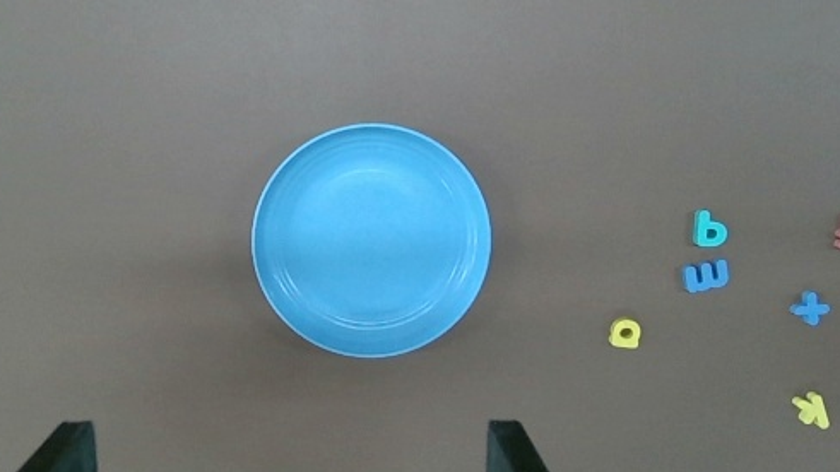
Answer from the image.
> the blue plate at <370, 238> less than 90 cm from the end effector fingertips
Yep
